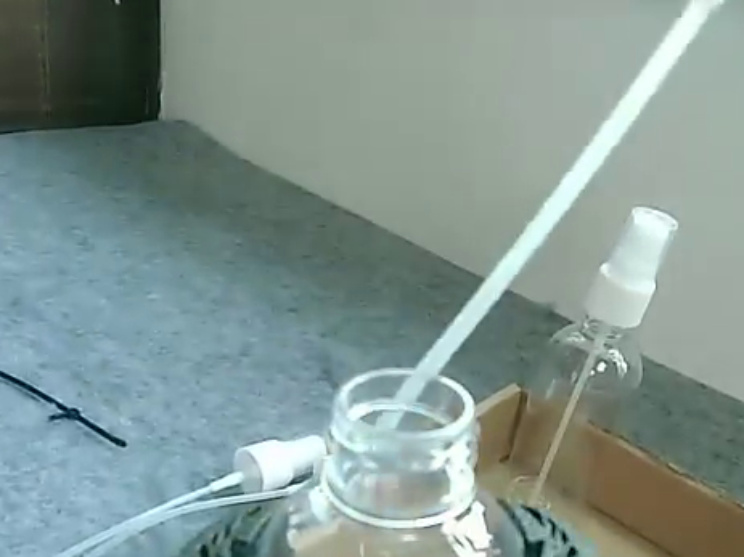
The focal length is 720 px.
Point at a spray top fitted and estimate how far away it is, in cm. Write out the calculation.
Position in the image: (621, 289)
Endpoints: (607, 323), (657, 211)
Apparent size = √((657 − 607)² + (323 − 211)²) = 123 px
Actual size ≈ 4.3 cm
Depth = focal length × actual size / apparent size = 720 × 4.3 / 123 = 25.2 cm
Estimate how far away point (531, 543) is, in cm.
10.4
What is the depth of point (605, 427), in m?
0.292
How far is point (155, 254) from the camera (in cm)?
48.2
